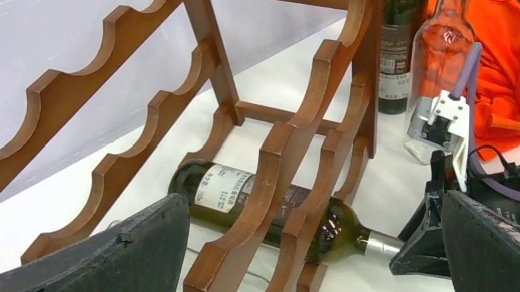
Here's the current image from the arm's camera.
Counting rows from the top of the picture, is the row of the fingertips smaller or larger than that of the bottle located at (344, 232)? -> The row number is smaller for the fingertips.
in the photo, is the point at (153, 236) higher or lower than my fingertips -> In the photo, the point at (153, 236) appears lower than the fingertips.
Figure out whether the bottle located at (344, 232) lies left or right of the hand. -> Confirmed: right.
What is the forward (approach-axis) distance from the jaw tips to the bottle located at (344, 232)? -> 134 mm along the approach axis.
